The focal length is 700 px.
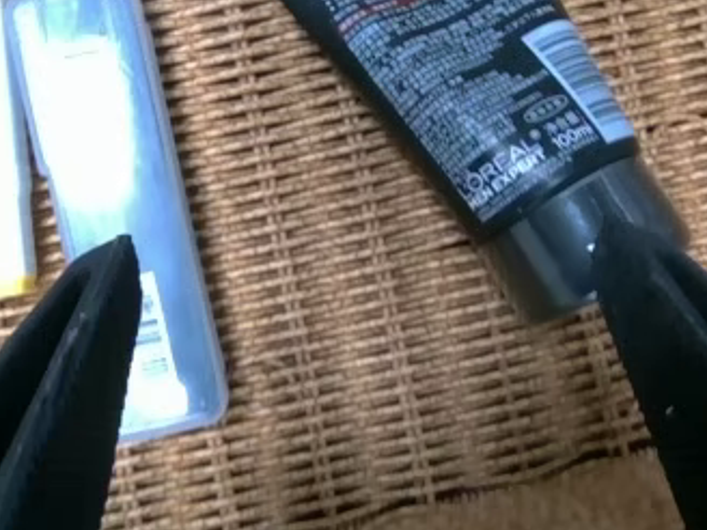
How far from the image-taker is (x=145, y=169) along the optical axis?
18.7cm

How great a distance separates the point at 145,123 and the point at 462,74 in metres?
0.085

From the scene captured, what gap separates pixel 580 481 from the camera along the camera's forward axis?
0.679 ft

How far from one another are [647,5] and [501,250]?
0.098 meters

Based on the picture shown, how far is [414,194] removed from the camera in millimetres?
210

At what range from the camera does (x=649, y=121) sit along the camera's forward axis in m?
0.220

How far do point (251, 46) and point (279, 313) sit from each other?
79mm

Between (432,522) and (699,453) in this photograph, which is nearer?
(699,453)

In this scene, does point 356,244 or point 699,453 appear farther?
point 356,244

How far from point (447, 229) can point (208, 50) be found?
88 millimetres

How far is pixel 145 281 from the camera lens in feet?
0.618

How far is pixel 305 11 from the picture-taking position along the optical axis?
188 millimetres

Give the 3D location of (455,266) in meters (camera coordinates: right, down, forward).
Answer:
(0.030, 0.000, 0.211)

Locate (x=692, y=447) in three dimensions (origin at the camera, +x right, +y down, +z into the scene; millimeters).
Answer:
(46, 25, 96)

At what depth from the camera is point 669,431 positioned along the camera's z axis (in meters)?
0.103

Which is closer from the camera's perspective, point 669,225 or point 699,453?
point 699,453

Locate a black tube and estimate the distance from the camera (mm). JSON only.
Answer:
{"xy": [486, 72], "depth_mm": 177}

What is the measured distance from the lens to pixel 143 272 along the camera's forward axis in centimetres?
18.8

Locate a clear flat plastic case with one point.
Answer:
(108, 229)
